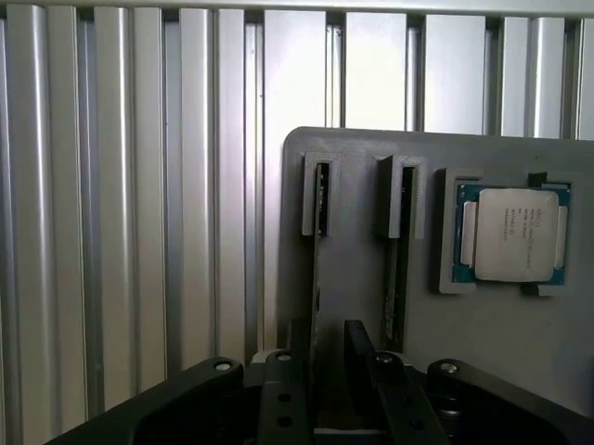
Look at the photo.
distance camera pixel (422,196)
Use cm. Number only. 15.1
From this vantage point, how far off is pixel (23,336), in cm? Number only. 17.9
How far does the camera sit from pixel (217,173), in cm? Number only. 18.1
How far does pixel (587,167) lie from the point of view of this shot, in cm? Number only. 17.8
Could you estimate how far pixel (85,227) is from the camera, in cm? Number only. 18.0
